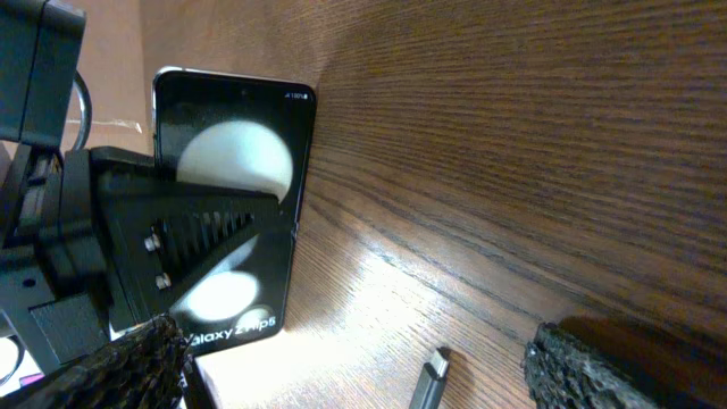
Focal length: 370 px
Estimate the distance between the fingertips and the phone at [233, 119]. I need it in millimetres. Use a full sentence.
The straight-line distance between the gripper tips and the phone at [233, 119] is 119 mm.
